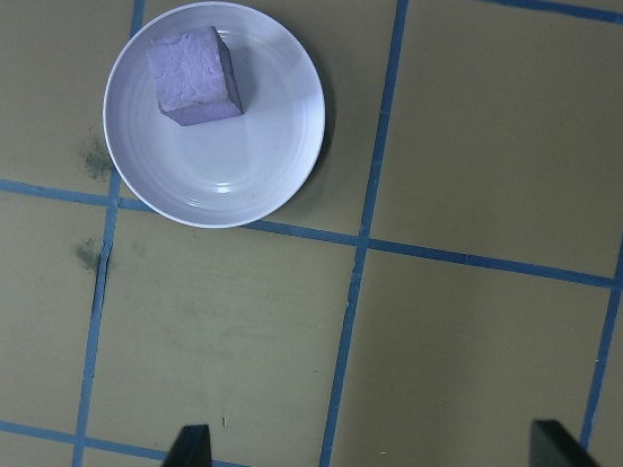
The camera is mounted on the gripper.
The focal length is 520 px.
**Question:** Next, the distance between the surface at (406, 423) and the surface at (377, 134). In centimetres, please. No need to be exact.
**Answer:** 28

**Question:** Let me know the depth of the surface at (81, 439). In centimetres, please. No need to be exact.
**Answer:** 52

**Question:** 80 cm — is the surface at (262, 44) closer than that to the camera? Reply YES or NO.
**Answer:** YES.

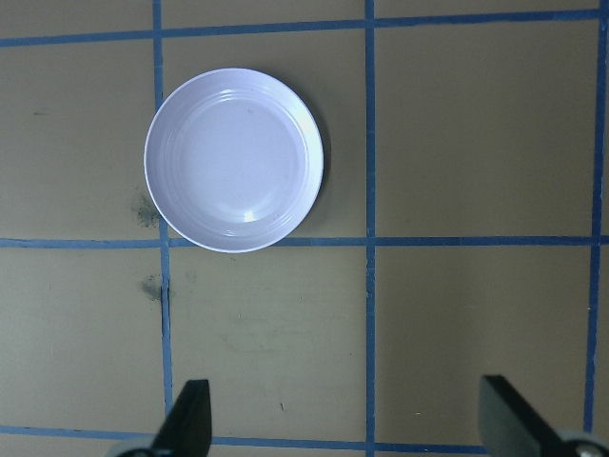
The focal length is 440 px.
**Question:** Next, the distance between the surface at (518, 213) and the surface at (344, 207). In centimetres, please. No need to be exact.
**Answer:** 19

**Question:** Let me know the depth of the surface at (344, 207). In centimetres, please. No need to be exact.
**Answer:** 50

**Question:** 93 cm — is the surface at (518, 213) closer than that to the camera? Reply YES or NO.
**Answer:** YES.

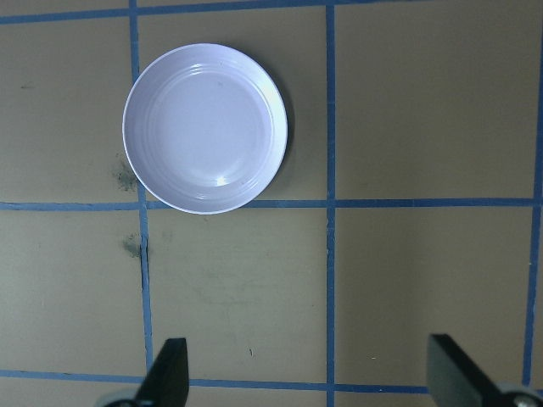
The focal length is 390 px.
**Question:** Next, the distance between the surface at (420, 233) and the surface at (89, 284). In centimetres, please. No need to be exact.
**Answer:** 44

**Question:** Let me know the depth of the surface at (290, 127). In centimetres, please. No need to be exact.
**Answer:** 48

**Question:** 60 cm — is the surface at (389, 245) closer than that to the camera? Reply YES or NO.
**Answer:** YES.

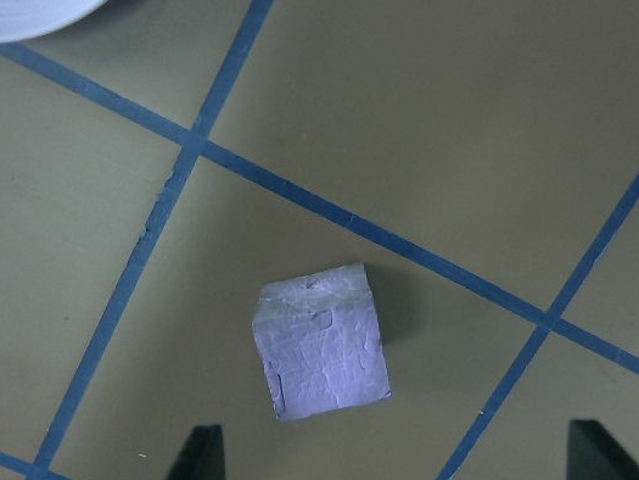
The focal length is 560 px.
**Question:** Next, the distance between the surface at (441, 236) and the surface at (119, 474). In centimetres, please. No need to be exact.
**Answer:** 26

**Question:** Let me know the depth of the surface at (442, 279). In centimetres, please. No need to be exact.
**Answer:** 34

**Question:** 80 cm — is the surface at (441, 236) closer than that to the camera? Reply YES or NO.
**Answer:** YES.

